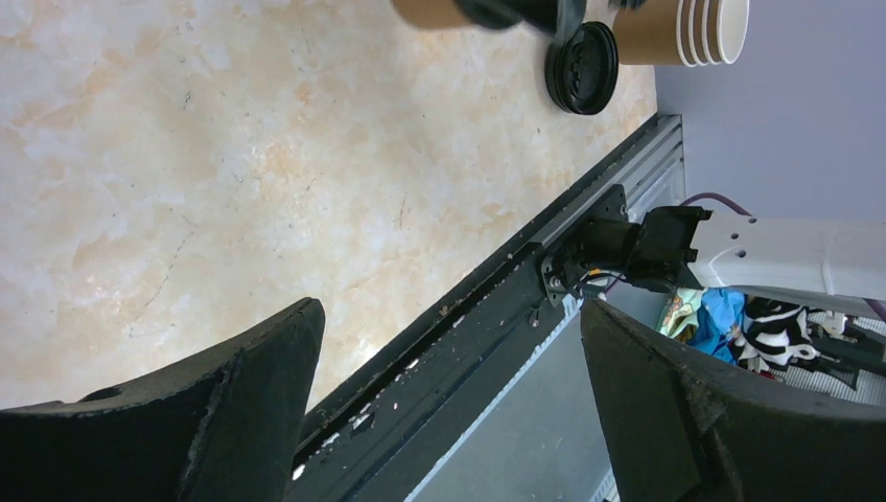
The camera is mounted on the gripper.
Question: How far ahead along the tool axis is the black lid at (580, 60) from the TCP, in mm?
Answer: That'd be 378 mm.

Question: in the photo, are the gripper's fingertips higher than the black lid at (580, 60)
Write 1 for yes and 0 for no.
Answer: 0.

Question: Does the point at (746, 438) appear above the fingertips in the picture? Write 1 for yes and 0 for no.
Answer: 0.

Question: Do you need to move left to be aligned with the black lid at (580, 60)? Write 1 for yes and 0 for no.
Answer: 0

